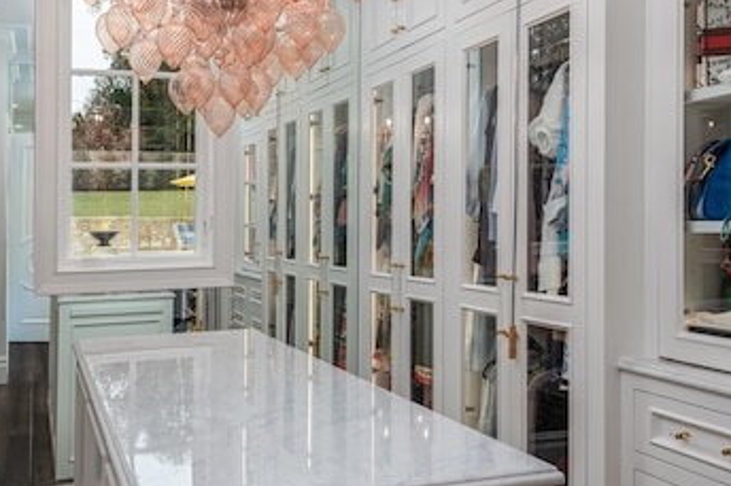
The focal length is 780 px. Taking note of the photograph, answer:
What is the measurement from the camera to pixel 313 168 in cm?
378

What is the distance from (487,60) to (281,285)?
167 cm

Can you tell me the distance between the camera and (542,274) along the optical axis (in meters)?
2.39

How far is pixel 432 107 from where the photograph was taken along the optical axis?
9.96ft

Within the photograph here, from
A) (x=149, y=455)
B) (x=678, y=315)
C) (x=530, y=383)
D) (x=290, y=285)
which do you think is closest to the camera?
(x=149, y=455)

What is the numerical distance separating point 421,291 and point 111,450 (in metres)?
1.85

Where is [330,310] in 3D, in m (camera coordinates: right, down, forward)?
(-0.18, 0.33, 3.82)

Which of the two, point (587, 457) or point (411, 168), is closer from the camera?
point (587, 457)

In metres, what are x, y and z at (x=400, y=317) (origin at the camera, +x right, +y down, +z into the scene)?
(0.14, 0.31, 3.30)

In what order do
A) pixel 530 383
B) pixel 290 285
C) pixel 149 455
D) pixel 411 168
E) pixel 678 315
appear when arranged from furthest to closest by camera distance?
pixel 290 285 > pixel 411 168 > pixel 530 383 > pixel 678 315 > pixel 149 455

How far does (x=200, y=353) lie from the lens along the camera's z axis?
2.29 meters

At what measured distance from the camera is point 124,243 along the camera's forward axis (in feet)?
11.4

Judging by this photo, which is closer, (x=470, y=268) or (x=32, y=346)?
(x=470, y=268)

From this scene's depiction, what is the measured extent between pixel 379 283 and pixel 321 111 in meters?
0.90

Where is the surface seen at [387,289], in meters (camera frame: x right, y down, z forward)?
(0.09, 0.20, 3.41)

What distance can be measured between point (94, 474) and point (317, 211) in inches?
81.8

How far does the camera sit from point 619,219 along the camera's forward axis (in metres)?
2.14

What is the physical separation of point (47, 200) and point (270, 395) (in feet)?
6.36

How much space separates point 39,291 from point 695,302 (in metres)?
2.56

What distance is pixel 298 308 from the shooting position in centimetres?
388

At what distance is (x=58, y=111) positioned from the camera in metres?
3.28

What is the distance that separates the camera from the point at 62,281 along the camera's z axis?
3313 mm
